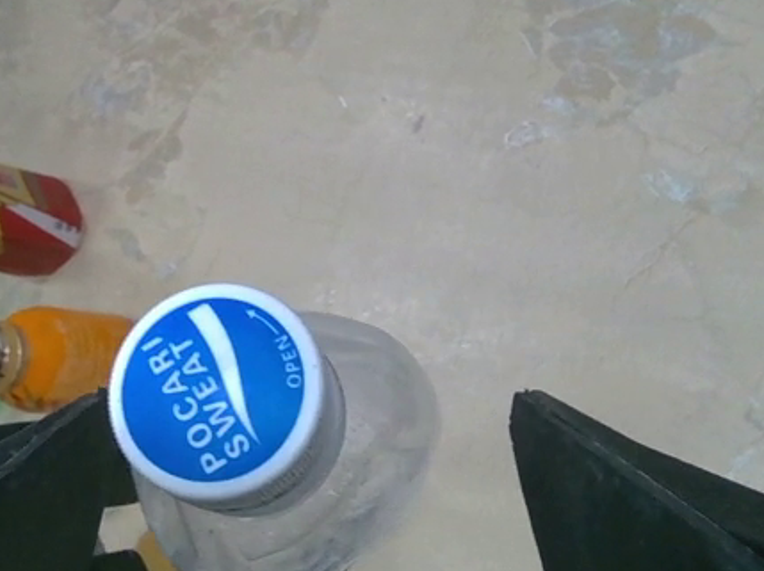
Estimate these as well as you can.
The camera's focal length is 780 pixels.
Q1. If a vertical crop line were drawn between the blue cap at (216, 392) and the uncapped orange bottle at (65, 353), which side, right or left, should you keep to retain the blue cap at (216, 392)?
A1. right

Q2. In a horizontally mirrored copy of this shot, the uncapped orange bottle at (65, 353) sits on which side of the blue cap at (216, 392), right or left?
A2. right

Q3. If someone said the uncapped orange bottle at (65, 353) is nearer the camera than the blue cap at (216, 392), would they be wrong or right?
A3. wrong

